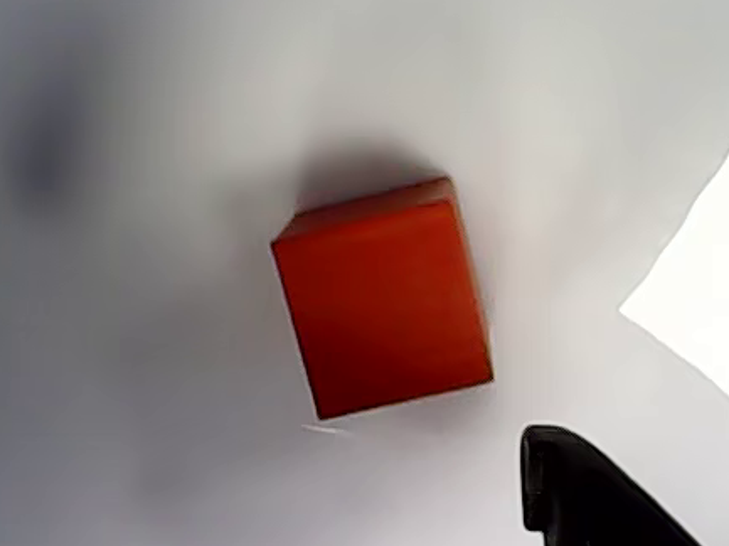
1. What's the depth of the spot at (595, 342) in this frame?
Approx. 115 millimetres
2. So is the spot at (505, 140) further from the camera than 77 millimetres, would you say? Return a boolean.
True
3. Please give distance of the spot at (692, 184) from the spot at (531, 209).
Approx. 21 millimetres
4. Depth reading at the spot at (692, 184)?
Approx. 111 millimetres
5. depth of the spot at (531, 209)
Approx. 112 millimetres
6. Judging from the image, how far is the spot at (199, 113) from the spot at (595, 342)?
Approx. 58 millimetres
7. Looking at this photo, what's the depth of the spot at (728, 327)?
Approx. 114 millimetres
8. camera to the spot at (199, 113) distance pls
Approx. 112 millimetres
